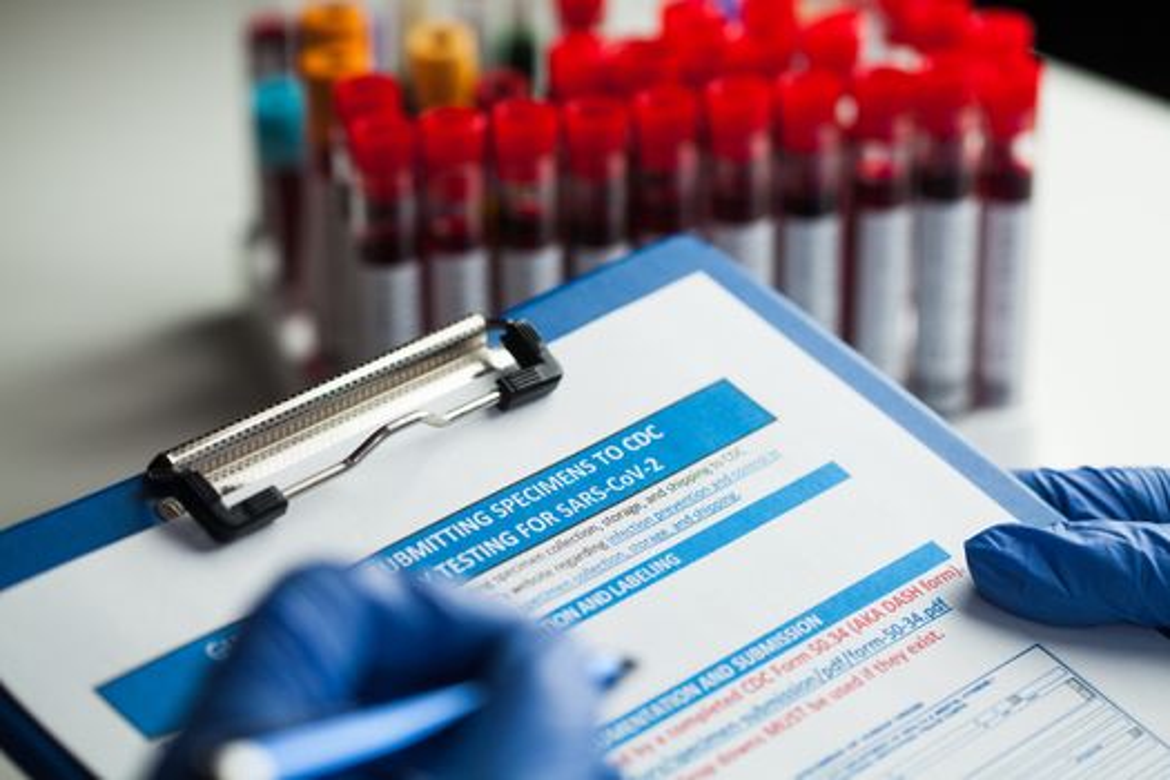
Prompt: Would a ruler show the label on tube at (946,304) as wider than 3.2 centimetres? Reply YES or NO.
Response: NO

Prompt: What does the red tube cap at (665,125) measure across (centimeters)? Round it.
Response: 2 centimetres

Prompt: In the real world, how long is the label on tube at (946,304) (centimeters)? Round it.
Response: 6 centimetres

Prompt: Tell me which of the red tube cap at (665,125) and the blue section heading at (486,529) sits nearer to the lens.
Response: the blue section heading

